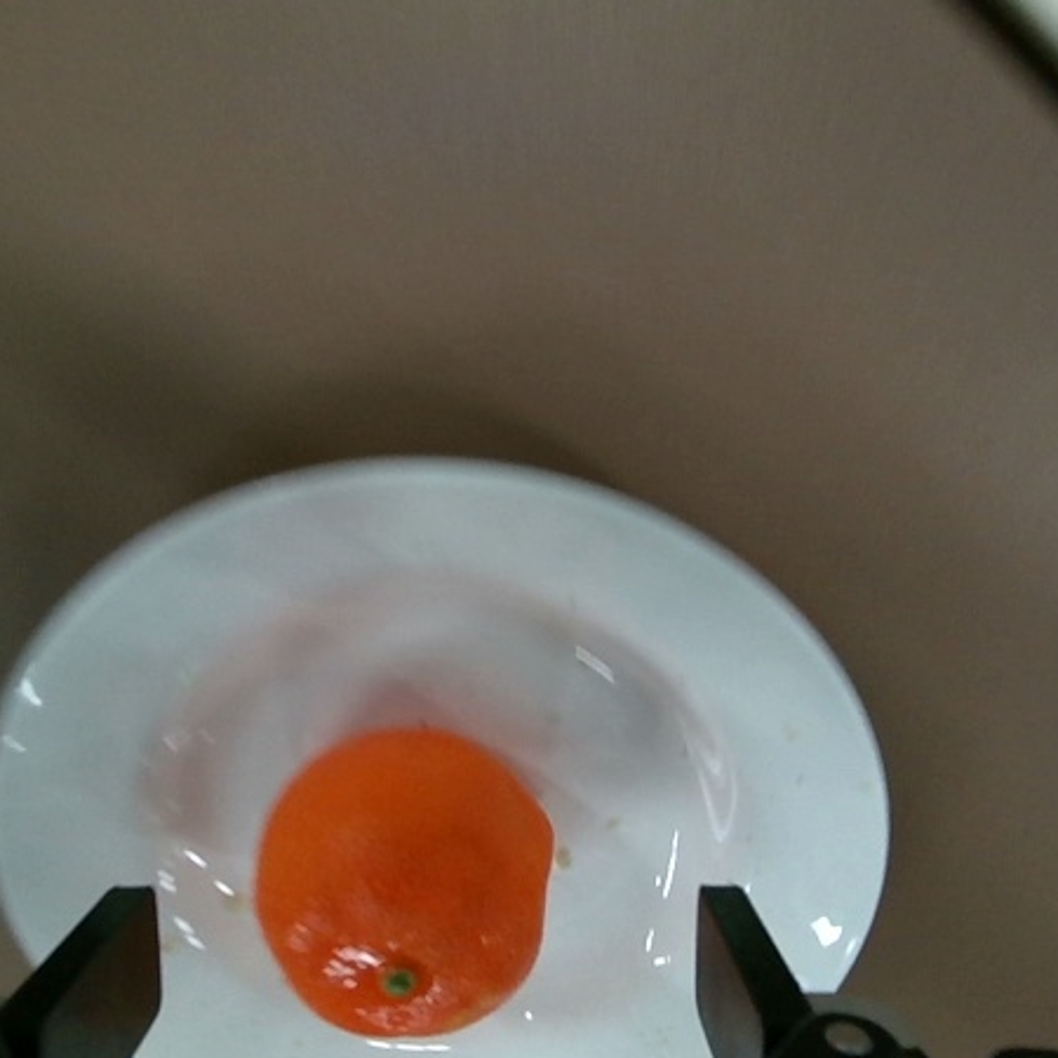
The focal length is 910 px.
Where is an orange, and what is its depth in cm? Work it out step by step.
Location: (403, 868)
Endpoints: (389, 1033), (416, 729)
Size in pixels = sqrt((416 - 389)^2 + (1033 - 729)^2) = 305 px
Real size: about 6.4 cm
Distance = focal length * real size / size in pixels = 910 * 6.4 / 305 = 19.1 cm
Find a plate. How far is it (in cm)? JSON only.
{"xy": [530, 610], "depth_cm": 20.7}
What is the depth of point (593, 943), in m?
0.247
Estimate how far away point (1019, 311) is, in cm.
19.8
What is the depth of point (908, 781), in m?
0.251
